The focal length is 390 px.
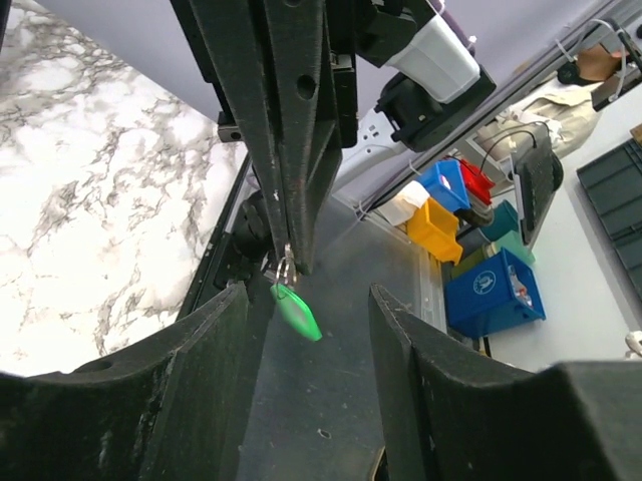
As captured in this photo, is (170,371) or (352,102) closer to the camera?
(170,371)

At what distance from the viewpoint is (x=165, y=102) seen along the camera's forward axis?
75.0 cm

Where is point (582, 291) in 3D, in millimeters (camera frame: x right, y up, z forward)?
(1470, -260, 2210)

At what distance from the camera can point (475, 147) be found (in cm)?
84.8

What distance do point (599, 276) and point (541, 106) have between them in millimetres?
1188

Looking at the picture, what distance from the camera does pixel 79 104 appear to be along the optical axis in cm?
62.7

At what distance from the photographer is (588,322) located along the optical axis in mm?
2103

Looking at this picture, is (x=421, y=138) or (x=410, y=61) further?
(x=421, y=138)

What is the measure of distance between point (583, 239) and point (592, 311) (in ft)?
1.521

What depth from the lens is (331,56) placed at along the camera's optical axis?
0.600ft

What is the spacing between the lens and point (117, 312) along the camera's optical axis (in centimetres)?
51.3

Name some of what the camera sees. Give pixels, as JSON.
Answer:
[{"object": "thin grey keyring", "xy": [284, 267]}]

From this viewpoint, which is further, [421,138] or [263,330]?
[263,330]

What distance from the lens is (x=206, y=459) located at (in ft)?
0.310

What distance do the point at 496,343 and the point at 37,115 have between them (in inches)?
103.47

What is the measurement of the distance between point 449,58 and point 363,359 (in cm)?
54.8

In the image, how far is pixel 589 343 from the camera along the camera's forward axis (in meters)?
2.052

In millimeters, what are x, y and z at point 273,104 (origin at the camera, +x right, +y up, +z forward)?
(-21, 60, 166)
